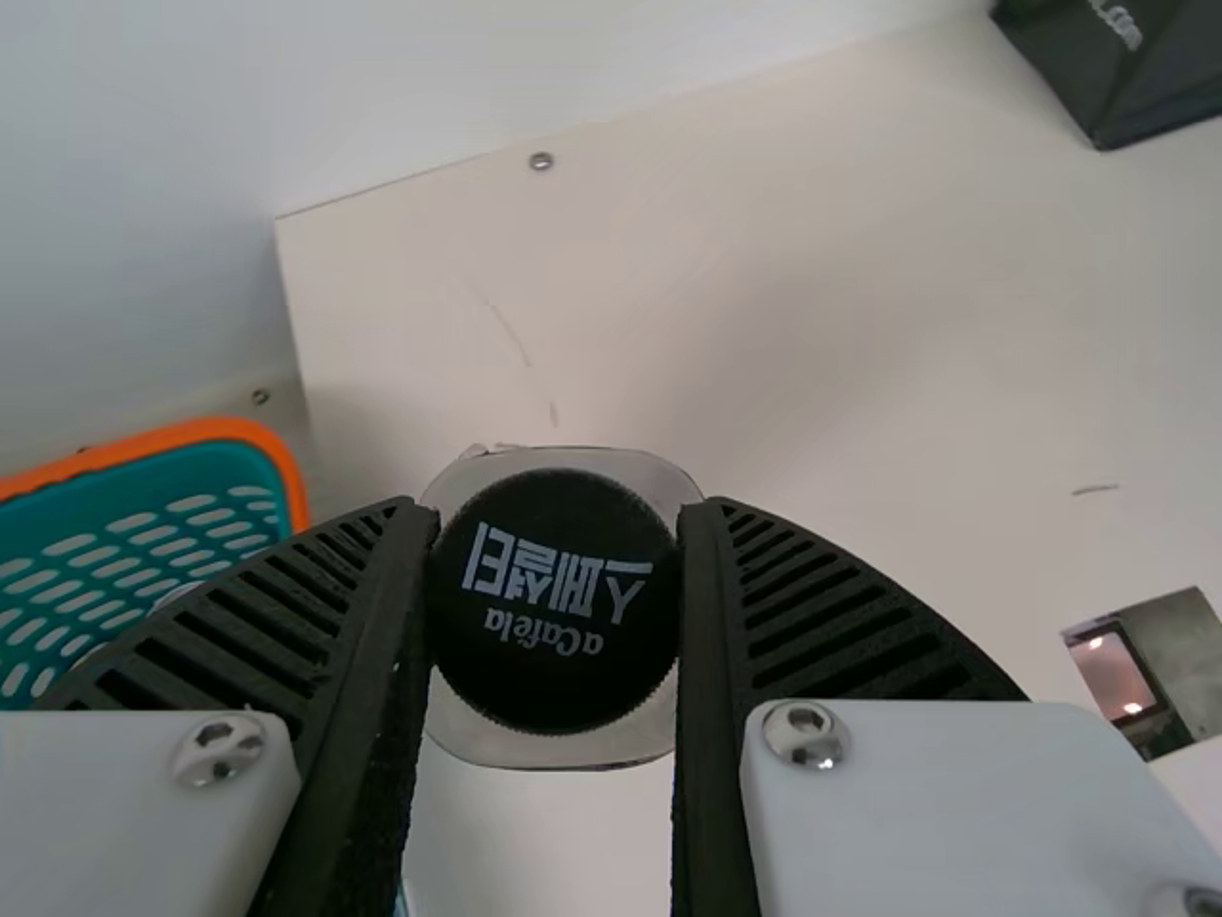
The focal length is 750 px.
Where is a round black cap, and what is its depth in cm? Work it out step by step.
Pixel: (554, 572)
Opposite edges: (553, 470), (553, 732)
Size in the image = 732 - 470 = 262 px
Physical size ≈ 3.8 cm
Distance from the camera = focal length · physical size / size in the image = 750 · 3.8 / 262 = 10.9 cm
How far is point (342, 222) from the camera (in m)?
0.459
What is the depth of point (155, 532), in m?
0.414
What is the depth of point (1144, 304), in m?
0.404
